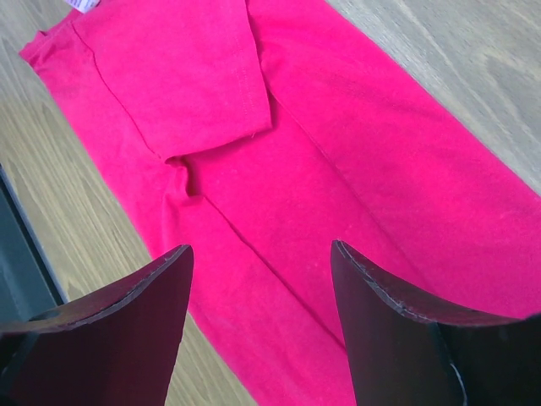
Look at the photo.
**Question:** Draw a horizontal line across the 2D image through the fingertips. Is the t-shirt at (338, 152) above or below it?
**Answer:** Above

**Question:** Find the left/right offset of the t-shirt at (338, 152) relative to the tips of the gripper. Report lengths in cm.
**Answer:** Right: 5.6 cm

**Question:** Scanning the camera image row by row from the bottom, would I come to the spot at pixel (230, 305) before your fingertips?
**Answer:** Yes

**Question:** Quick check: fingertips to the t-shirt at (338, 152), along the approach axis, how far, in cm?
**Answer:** Approximately 11.4 cm

